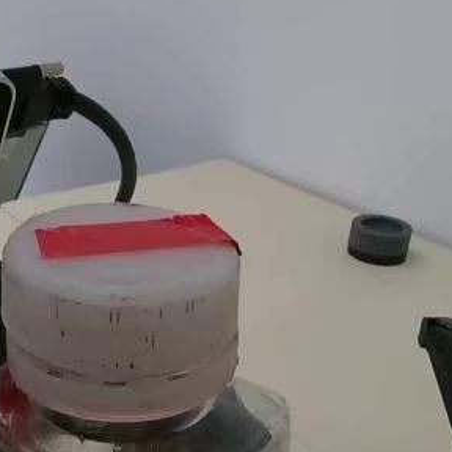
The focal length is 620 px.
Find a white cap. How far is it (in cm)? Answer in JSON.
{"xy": [116, 306], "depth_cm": 8.7}
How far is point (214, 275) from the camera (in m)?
0.093
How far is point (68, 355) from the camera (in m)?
0.092
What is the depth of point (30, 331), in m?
0.094
